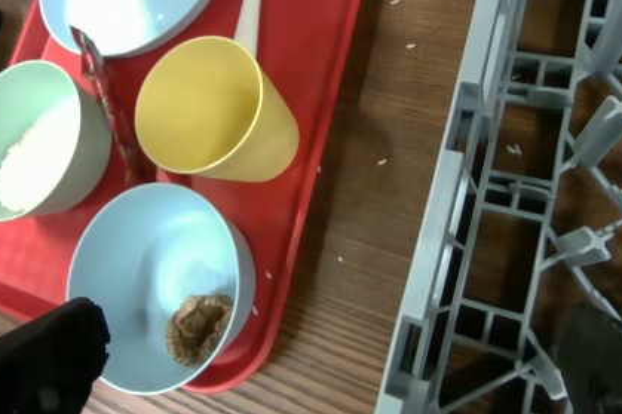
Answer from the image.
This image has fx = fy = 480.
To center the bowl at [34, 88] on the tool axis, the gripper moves 23.1 centimetres left and 4.1 centimetres down.
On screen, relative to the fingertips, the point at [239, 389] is lower.
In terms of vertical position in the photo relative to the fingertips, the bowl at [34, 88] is further up.
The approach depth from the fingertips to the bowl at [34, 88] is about 28.3 centimetres.
